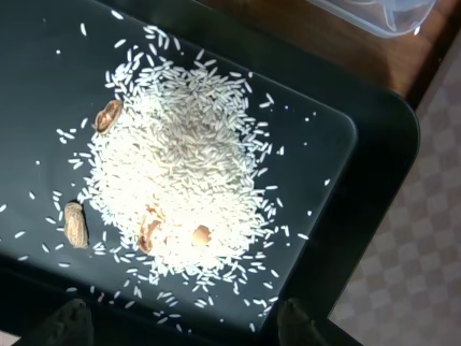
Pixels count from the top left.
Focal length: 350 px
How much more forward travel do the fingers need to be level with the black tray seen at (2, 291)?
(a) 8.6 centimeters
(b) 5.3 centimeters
a
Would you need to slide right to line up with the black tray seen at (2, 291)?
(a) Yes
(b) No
b
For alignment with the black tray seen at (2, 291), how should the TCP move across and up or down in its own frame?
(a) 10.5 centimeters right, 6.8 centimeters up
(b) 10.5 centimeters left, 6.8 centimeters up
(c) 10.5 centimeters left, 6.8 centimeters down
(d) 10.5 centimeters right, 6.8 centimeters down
c
